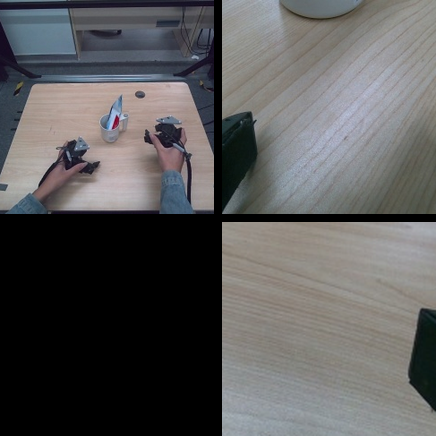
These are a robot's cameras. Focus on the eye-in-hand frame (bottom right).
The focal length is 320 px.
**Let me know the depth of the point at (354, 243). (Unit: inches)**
around 9.0 inches

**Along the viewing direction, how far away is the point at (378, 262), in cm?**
around 22.4 centimeters

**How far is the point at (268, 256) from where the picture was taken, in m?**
around 0.202 meters

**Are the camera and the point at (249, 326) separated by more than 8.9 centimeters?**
yes

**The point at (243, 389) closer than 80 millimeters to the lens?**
no

